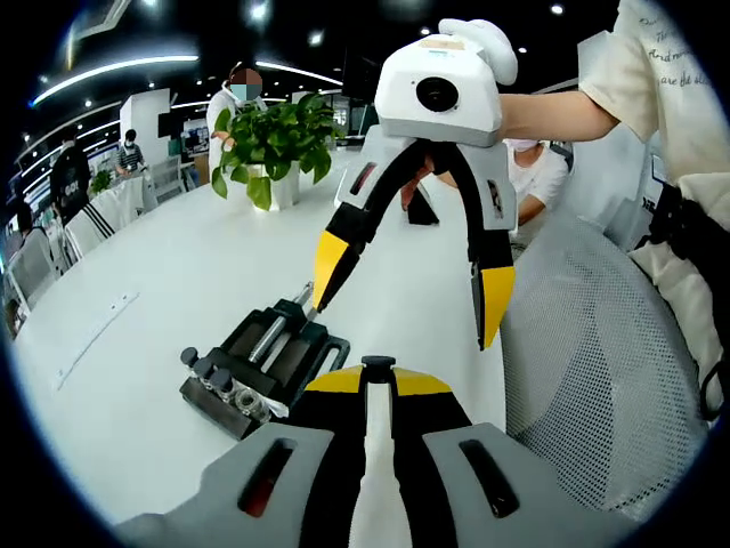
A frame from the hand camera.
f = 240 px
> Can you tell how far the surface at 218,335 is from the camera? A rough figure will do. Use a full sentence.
From the lens, the surface at 218,335 is about 255 millimetres away.
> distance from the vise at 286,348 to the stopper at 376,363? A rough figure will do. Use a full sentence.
The estimated distance from the stopper at 376,363 to the vise at 286,348 is 136 millimetres.
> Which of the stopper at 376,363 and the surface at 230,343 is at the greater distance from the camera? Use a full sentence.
Comparing how far the stopper at 376,363 and the surface at 230,343 are from the camera, the farther is the surface at 230,343.
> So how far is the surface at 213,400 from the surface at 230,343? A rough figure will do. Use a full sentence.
From the surface at 213,400 to the surface at 230,343 it is 101 millimetres.
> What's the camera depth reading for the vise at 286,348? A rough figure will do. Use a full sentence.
The distance from the camera to the vise at 286,348 comes out to 222 millimetres.
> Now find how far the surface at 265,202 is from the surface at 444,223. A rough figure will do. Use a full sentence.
The estimated distance from the surface at 265,202 to the surface at 444,223 is 449 millimetres.
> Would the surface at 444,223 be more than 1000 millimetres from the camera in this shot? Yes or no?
No
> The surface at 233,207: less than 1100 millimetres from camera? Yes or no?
Yes
